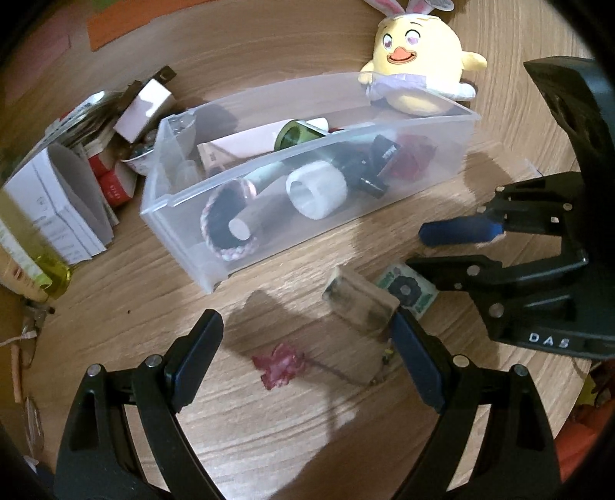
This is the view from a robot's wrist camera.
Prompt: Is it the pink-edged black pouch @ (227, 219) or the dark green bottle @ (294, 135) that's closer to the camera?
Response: The pink-edged black pouch

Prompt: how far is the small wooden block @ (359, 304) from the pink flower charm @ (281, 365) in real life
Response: About 5.3 cm

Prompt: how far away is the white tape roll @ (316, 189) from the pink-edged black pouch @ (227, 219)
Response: About 5.2 cm

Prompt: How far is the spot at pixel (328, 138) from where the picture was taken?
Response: About 10.8 cm

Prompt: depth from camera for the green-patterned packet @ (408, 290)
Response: About 12.4 cm

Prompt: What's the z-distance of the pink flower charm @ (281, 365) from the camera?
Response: About 11.3 cm

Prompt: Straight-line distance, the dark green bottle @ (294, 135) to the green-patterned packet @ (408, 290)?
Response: About 13.8 cm

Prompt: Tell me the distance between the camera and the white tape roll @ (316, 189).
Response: About 13.1 cm

